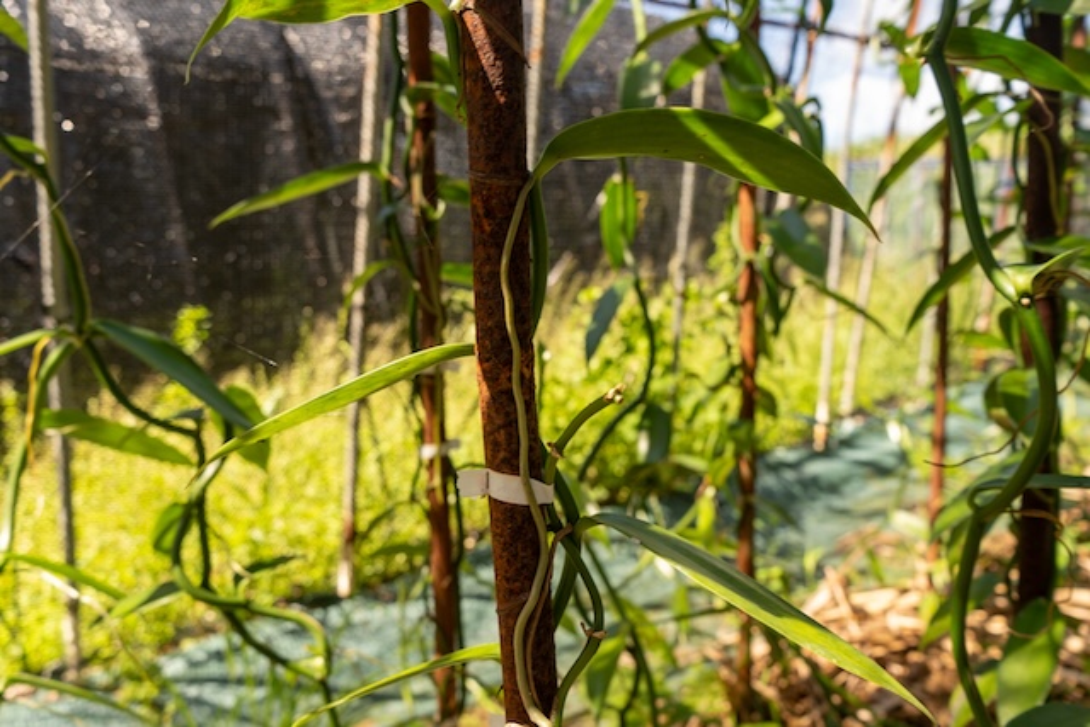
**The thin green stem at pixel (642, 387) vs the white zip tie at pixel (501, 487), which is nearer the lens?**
The white zip tie.

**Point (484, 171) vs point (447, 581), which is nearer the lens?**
Point (484, 171).

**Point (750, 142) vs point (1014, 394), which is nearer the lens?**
Point (750, 142).

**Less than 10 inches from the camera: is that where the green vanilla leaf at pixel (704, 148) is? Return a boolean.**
False

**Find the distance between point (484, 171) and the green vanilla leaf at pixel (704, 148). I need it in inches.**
Around 4.9 inches.

